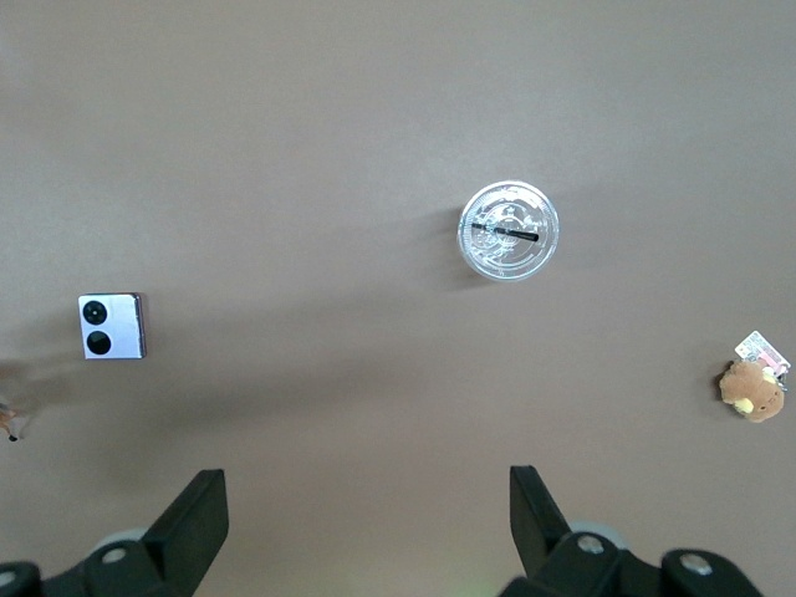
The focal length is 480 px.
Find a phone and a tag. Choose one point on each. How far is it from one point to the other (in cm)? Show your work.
Phone: at (112, 317), depth: about 61.7 cm
Tag: at (755, 348), depth: about 62.2 cm
Offset in the image plane: about 83.6 cm
Depth offset = 62.2 - 61.7 = 0.5 cm
Straight-line distance = sqrt(offset in the image plane^2 + depth offset^2) = sqrt(83.6^2 + 0.5^2) = 83.6 cm
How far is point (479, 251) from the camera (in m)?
0.482
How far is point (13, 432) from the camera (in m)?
0.658
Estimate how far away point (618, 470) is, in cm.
65.4
